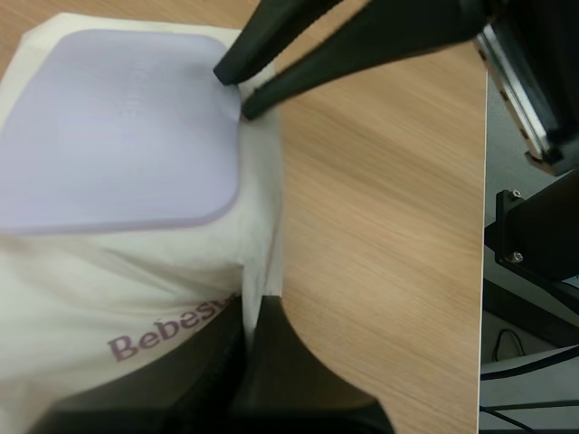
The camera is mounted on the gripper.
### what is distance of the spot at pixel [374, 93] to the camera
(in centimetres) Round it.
I'd estimate 33 cm.

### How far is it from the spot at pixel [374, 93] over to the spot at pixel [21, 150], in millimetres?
They're about 284 mm apart.

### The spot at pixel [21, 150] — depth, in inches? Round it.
Looks like 4 in.

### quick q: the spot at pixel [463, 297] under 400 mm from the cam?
Yes

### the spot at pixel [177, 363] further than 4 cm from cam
Yes

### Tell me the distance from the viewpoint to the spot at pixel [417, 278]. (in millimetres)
It's about 234 mm away.

